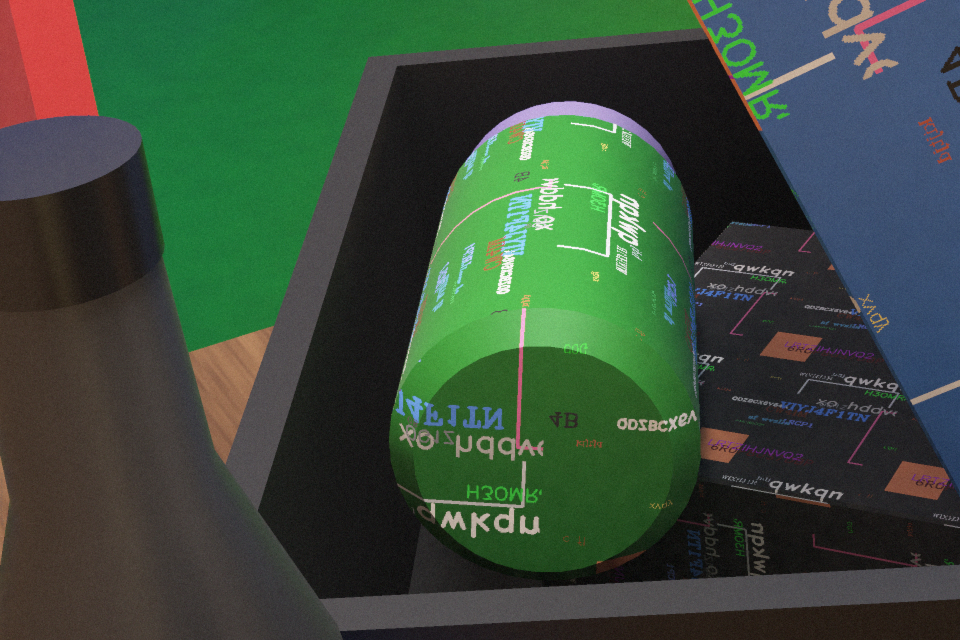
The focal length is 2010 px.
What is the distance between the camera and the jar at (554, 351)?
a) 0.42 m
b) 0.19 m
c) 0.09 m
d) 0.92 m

a)

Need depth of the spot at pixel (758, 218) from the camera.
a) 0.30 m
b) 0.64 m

b)

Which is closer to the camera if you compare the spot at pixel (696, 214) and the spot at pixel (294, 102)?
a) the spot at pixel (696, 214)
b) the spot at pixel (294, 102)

a)

